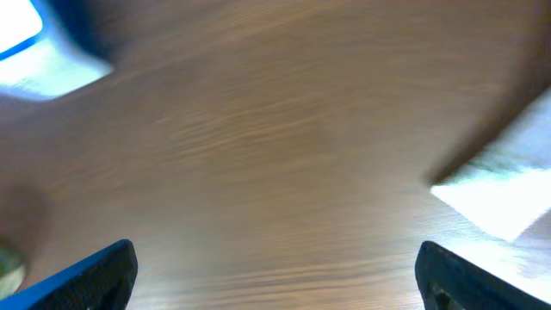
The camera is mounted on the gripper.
Camera distance of the point at 202,32, in cm?
28.6cm
Tell me how far into the scene the point at 355,226 sits, measured from the camera. Measure in cm.
28.1cm
Find the depth of the point at 101,39. Measure in cm.
30.6cm
The point at 66,179 nearer to the lens than the point at 297,46? Yes or no?
no
Tell me if the point at 530,192 is nearer to the camera than 10cm. Yes or no?
no
Quick check: how far is the point at 202,32 from the point at 355,226, in cm?
25.2cm
